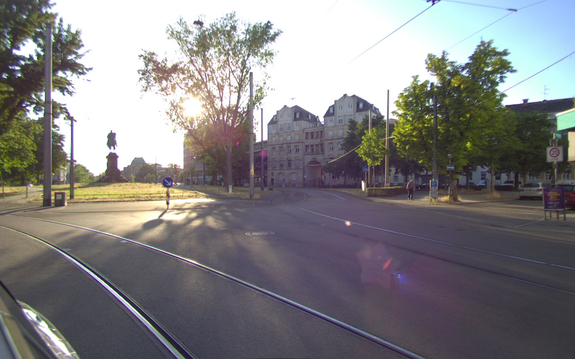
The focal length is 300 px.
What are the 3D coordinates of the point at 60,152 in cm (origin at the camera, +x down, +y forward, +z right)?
(-589, 6963, -5181)

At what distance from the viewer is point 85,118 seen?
2027 cm

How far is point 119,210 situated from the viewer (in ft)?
49.5

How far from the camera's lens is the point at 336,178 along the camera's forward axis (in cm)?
7019

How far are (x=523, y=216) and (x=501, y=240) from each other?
7.14m

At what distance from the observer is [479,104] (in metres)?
21.2

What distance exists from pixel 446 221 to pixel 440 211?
13.1 ft

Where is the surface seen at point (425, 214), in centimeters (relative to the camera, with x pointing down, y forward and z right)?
(154, 1310, 623)

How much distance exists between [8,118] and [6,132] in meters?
3.24

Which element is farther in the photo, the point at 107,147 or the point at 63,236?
the point at 107,147

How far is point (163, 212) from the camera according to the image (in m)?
13.6

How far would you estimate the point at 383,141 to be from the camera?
3154 centimetres

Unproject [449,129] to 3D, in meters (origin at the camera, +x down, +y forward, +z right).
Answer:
(-3.54, 22.08, 12.27)

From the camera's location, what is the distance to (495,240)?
7211 mm

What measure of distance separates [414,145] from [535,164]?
24533 millimetres

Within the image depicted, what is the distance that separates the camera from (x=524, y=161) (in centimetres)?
3215

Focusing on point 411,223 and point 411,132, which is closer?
point 411,223

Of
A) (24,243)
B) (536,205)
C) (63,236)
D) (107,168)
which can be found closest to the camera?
(24,243)

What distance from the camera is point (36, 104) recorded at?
2627cm

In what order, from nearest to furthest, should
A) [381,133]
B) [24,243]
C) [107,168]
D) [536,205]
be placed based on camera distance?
[24,243] < [536,205] < [381,133] < [107,168]

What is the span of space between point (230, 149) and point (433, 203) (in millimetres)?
25898

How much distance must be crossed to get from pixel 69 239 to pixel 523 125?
4150 centimetres

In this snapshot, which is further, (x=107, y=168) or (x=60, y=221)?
(x=107, y=168)
